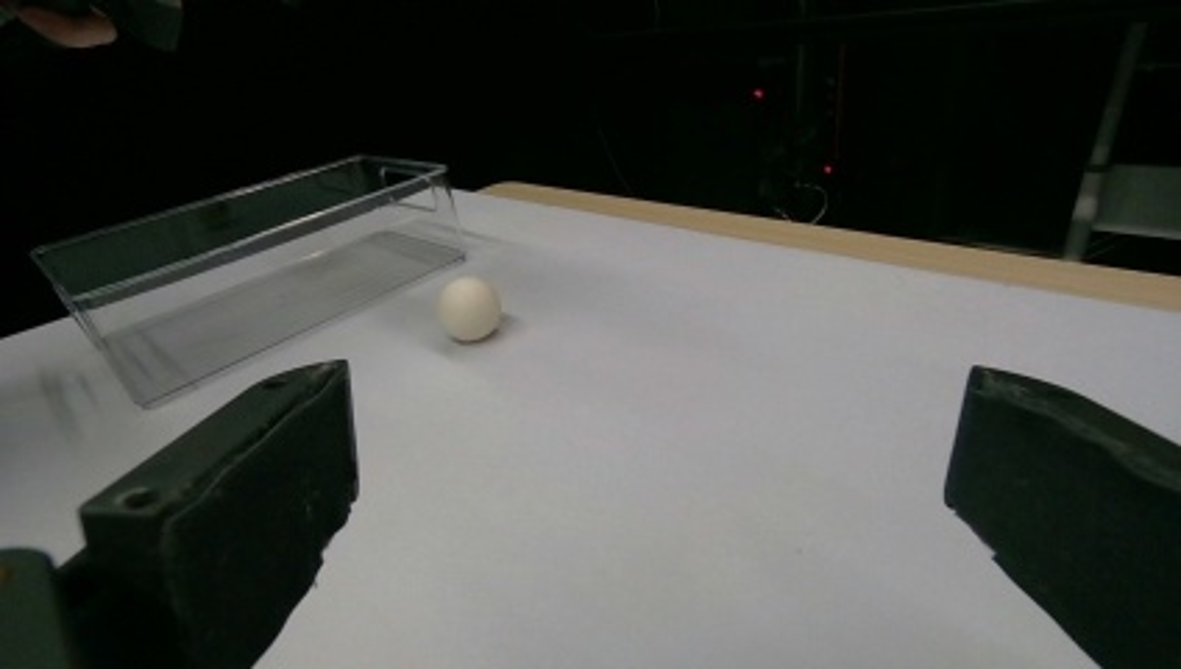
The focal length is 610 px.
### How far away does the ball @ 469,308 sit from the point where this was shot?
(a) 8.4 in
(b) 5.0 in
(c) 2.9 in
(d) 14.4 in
(d) 14.4 in

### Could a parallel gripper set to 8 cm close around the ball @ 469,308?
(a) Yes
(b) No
(a) Yes

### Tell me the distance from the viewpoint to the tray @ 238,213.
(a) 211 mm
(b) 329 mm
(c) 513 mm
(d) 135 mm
(c) 513 mm

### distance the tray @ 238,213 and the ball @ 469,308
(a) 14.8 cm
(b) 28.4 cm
(b) 28.4 cm

